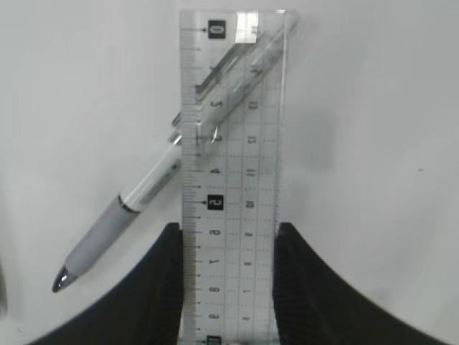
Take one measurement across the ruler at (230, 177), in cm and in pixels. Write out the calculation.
True span ≈ 2.8 cm
Opposite edges: (183, 177), (277, 177)
Span in the image = 277 - 183 = 94 px
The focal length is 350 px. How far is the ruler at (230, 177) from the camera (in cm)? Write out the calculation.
Depth = focal length × true span / span in the image = 350 × 2.8 / 94 = 10.4 cm
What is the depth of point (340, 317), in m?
0.067
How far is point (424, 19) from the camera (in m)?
0.132
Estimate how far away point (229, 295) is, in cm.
11.4
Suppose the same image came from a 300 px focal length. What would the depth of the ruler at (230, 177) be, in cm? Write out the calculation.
Depth = focal length × true span / span in the image = 300 × 2.8 / 94 = 8.9 cm
